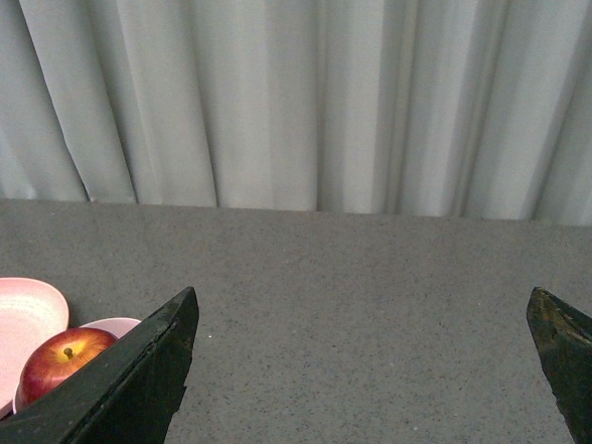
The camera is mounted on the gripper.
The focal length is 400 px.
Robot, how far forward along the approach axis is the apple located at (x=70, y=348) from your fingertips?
Around 5.8 inches
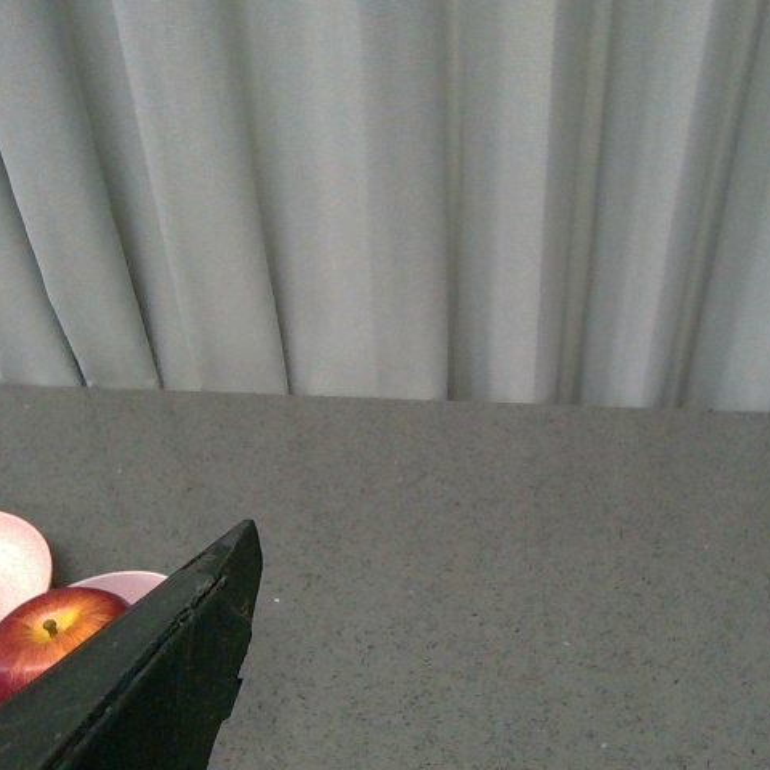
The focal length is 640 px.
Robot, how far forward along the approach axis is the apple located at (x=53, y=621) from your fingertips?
Around 5.7 inches
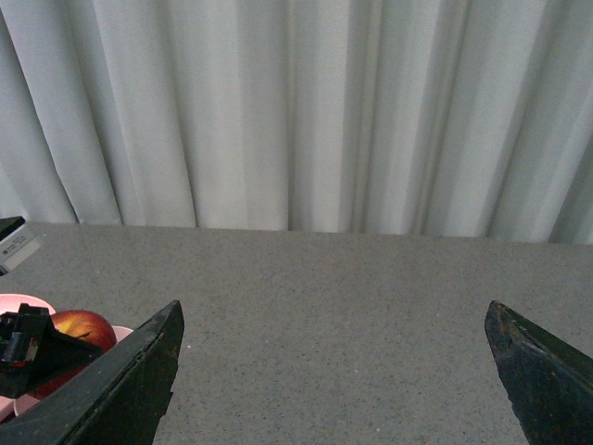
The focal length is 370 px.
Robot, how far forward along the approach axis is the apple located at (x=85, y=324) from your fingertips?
Around 7.0 inches
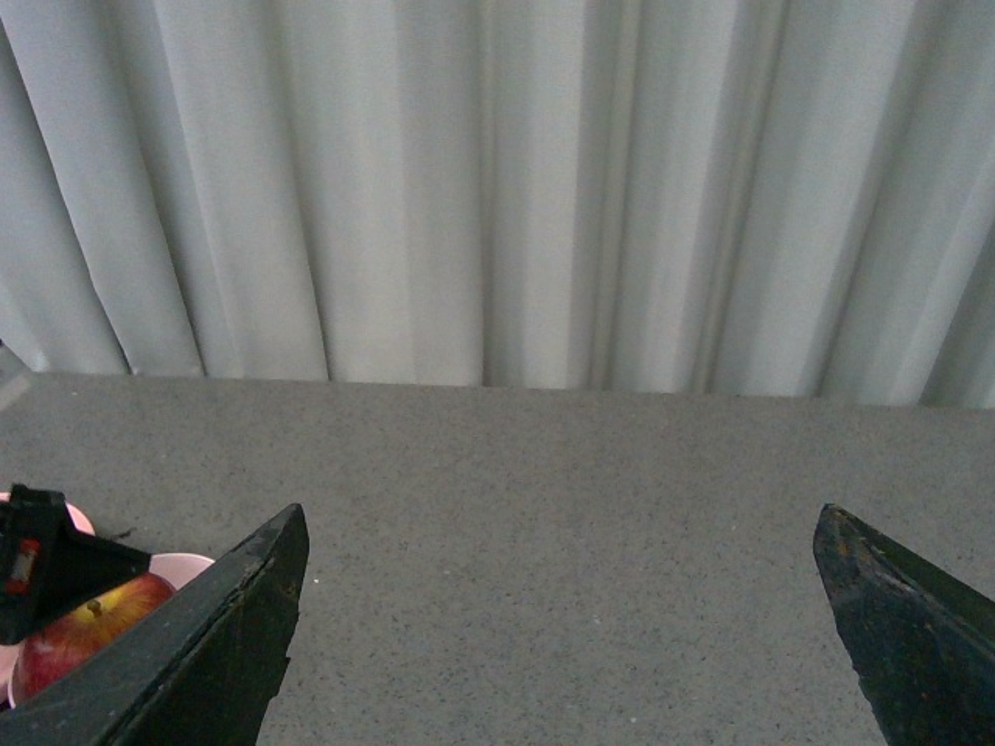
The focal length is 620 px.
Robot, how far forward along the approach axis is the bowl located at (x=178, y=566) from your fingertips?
Around 8.7 inches
